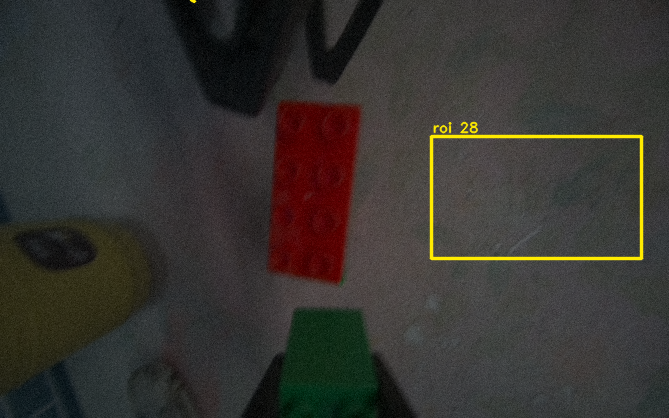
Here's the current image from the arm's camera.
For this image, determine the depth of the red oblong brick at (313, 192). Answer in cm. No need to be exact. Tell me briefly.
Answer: Looks like 9 cm.
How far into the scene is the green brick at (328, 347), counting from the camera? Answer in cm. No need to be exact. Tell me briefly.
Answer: 8 cm.
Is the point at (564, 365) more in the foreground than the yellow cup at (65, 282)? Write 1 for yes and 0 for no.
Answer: 0
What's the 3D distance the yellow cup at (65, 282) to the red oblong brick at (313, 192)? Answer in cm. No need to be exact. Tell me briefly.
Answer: Roughly 20 cm.
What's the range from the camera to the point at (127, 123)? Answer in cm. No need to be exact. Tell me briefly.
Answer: The camera is 24 cm from the point at (127, 123).
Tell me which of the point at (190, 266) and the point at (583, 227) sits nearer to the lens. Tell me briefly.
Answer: the point at (583, 227)
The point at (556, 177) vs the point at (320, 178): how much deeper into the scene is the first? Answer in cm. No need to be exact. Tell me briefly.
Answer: It's 11 cm deeper.
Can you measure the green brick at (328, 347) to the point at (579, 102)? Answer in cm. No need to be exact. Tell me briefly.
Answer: About 25 cm apart.
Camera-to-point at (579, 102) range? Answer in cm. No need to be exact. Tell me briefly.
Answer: I'd estimate 18 cm.
